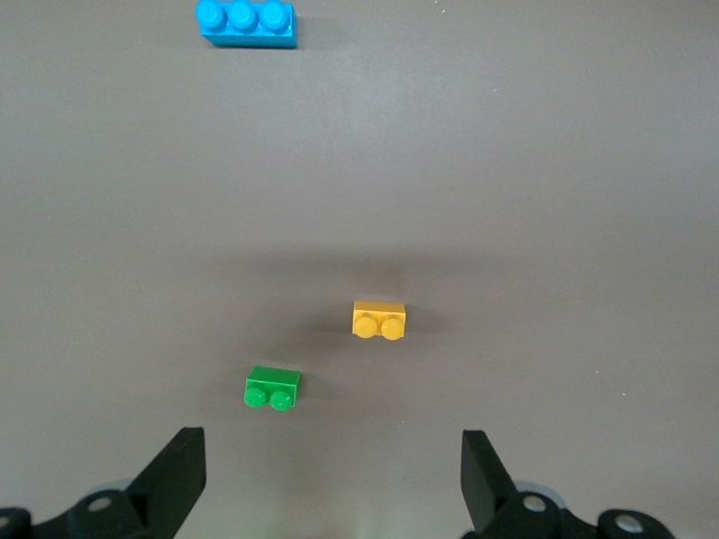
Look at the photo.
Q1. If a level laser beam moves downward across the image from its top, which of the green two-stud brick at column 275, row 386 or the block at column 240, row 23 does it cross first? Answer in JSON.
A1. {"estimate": "the block"}

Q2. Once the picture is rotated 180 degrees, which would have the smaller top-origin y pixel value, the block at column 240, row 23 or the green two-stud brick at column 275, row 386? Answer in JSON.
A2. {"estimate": "the green two-stud brick"}

